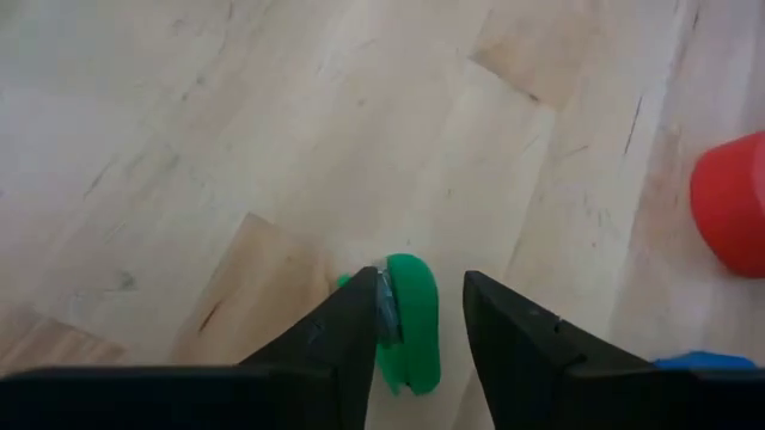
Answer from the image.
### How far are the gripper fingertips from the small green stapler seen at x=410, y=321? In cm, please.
I'd put it at 1.0 cm.

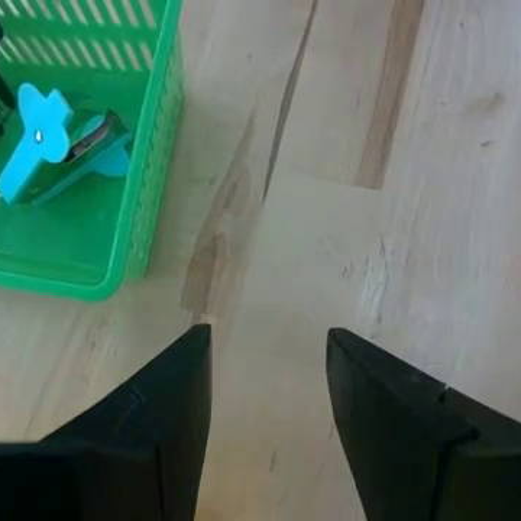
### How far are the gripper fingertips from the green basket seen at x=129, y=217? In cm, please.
I'd put it at 6.0 cm.

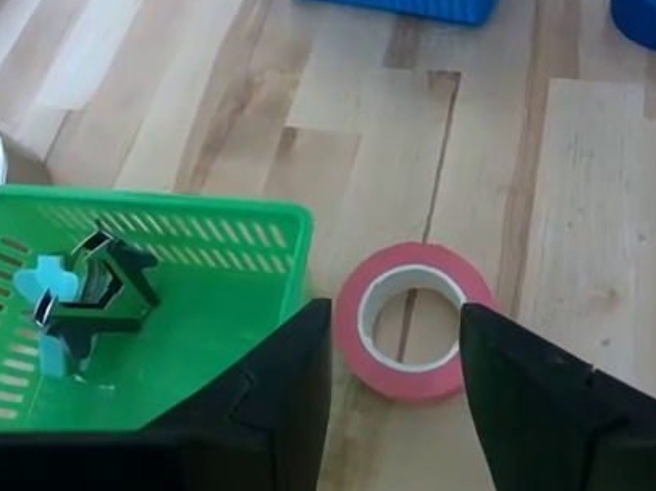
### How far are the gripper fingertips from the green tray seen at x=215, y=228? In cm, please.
I'd put it at 12.3 cm.

